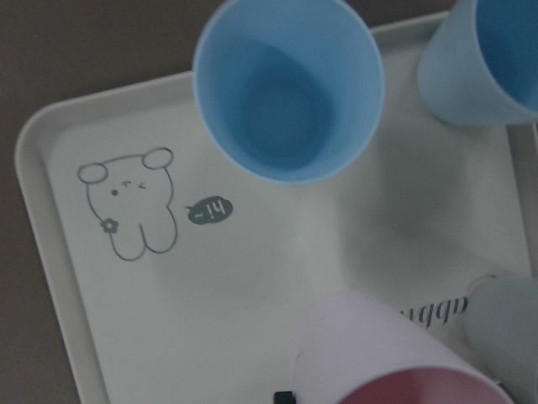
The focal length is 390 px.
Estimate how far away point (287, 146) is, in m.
0.24
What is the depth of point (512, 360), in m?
0.19
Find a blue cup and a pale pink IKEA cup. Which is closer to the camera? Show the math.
Blue cup: at (290, 79), depth ~ 22.6 cm
Pale pink IKEA cup: at (361, 353), depth ~ 14.0 cm
Depths: 14.0 < 22.6
Closer: pale pink IKEA cup
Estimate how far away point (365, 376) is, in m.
0.12
